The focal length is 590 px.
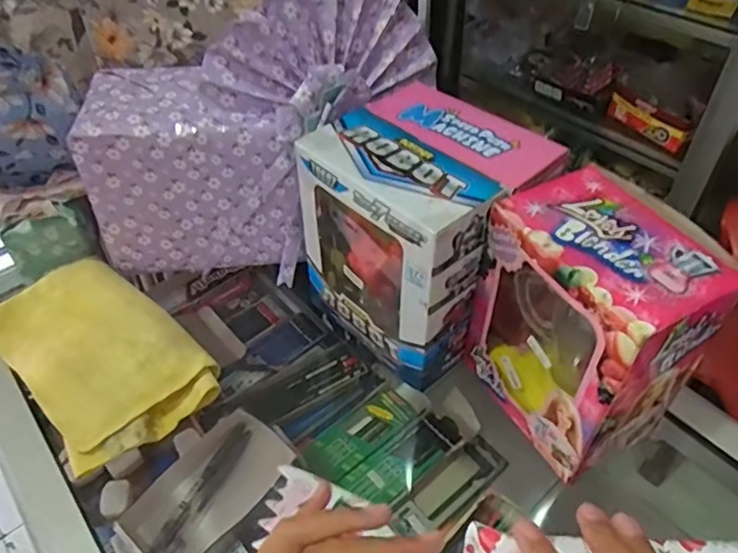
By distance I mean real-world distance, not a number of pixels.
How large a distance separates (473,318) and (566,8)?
96.7 centimetres

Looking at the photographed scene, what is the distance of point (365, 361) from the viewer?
26.32 inches

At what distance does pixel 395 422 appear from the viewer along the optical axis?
0.613m

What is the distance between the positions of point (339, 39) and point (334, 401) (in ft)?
1.232

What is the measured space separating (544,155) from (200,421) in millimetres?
436

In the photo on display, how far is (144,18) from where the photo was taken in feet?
1.467

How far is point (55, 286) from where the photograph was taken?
0.442 meters

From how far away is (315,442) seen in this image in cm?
60.5

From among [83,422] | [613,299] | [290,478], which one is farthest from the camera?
[83,422]

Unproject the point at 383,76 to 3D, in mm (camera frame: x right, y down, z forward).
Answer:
(11, -146, 432)

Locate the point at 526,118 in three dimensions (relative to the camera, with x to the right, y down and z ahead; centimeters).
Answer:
(36.1, -36.2, 135.9)

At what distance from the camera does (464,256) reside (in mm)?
340

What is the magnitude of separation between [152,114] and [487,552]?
340 millimetres

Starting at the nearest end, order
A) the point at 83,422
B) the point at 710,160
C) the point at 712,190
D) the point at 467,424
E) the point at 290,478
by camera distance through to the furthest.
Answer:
1. the point at 290,478
2. the point at 83,422
3. the point at 467,424
4. the point at 710,160
5. the point at 712,190

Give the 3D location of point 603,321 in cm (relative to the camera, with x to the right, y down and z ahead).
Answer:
(11.0, 2.1, 27.9)

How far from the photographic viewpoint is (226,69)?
15.52 inches

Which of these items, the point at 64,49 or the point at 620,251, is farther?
the point at 64,49

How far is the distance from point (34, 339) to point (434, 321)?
10.98 inches

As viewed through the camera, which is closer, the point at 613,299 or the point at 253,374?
the point at 613,299

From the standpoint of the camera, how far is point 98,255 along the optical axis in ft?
1.572

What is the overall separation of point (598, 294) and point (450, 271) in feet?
0.285

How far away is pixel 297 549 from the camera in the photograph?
248 mm
